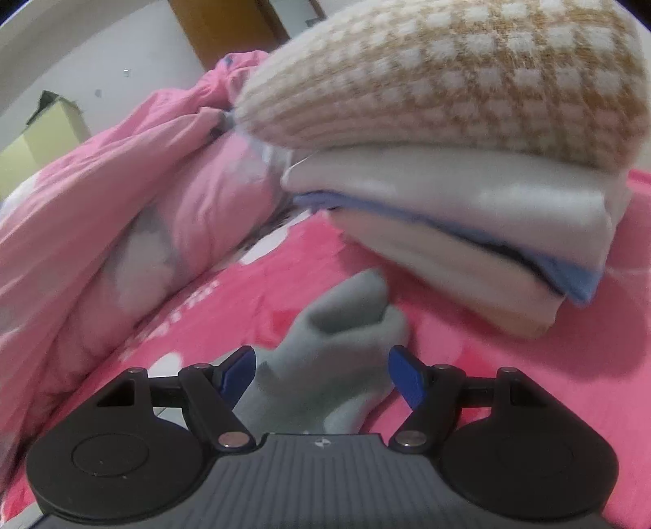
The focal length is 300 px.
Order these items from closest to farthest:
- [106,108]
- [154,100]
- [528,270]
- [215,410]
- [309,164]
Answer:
[215,410], [528,270], [309,164], [154,100], [106,108]

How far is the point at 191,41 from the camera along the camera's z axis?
4.931ft

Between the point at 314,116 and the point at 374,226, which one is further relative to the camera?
the point at 374,226

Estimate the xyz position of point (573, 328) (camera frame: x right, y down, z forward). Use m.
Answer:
(0.162, 0.031, 0.145)

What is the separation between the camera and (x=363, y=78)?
0.375 ft

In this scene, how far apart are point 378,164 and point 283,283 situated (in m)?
0.23

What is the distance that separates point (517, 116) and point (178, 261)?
0.46m

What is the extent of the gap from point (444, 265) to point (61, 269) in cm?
46.4

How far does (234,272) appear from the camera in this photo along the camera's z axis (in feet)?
1.47

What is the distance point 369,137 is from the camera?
0.16 meters

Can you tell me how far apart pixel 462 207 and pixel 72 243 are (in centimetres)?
45.2

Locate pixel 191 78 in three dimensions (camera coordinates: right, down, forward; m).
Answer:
(-0.979, -1.501, 1.750)

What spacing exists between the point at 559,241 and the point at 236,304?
347 millimetres

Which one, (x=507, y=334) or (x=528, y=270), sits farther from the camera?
(x=507, y=334)

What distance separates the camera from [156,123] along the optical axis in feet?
1.33

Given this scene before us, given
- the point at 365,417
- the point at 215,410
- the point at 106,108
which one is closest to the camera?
the point at 215,410

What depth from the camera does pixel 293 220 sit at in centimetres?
51.0

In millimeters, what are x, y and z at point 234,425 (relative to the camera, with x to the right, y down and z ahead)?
(-20, 34, 63)

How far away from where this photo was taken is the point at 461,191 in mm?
124

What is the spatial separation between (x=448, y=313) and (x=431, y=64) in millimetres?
182

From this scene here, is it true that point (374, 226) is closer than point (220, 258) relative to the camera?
Yes

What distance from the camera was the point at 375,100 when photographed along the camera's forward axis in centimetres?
12.1

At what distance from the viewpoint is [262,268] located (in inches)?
16.52
